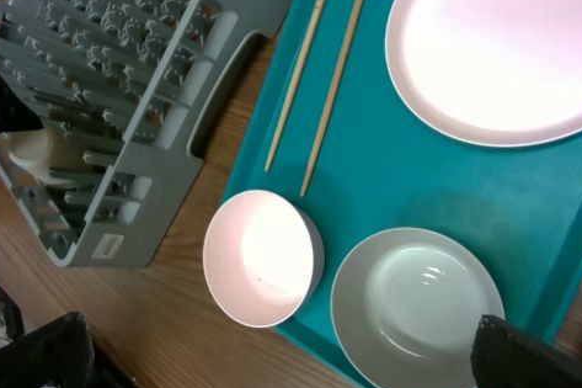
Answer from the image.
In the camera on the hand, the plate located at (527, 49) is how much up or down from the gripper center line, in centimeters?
4.3 centimeters up.

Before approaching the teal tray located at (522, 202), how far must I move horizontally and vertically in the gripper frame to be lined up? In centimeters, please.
17.7 centimeters right, 5.8 centimeters down.

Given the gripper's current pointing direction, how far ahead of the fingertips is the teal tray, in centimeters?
19.0 centimeters.

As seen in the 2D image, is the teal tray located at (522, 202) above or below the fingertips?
Above.

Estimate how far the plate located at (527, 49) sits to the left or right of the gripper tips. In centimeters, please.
18.5 centimeters right.

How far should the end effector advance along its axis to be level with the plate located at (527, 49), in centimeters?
24.4 centimeters.

